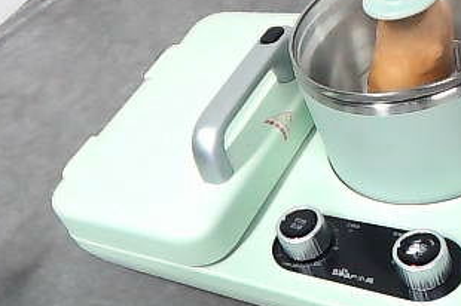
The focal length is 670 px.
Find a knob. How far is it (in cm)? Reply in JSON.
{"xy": [302, 228], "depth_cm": 43.9}
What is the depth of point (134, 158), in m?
0.52
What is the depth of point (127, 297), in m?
0.55
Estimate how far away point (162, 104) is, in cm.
55.5
